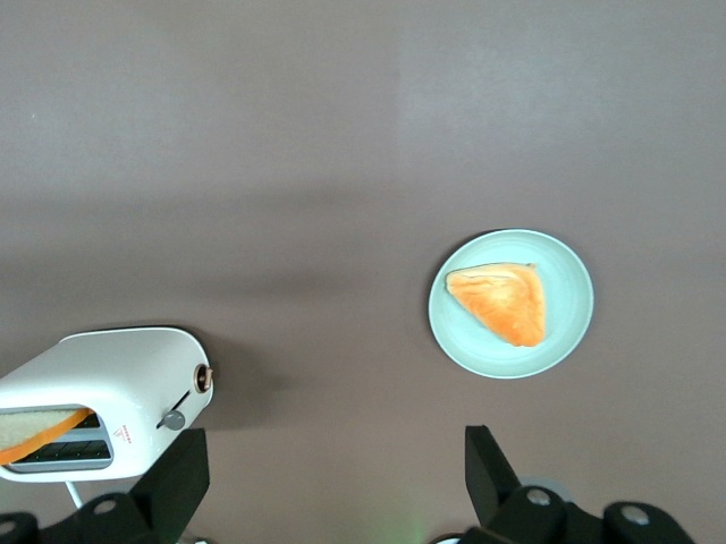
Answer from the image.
**Question:** What's the camera depth reading for the green plate at pixel <567, 329>?
**Answer:** 0.554 m.

**Question:** What's the camera depth reading for the toaster at pixel <115, 368>?
**Answer:** 0.501 m.

**Question:** What's the camera depth reading for point <363, 340>?
**Answer:** 0.596 m.

**Question:** What's the camera depth reading for point <597, 228>?
**Answer:** 0.528 m.

**Question:** What's the camera depth reading for point <11, 393>?
**Answer:** 0.476 m.

**Question:** What's the camera depth reading for point <218, 197>?
**Answer:** 0.555 m.

**Question:** Report the depth value at point <667, 76>.
**Answer:** 0.475 m.

**Question:** What depth would a depth sensor at the camera report for point <580, 402>?
**Answer:** 0.597 m.

